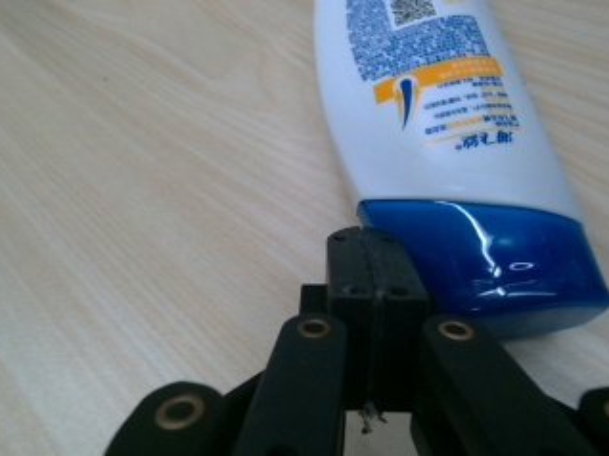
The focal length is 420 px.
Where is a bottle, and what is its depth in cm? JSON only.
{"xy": [458, 186], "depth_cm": 10.8}
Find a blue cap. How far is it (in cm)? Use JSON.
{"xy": [504, 261], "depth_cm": 9.8}
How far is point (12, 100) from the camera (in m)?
0.189
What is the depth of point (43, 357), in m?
0.130
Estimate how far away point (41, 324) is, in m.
0.135
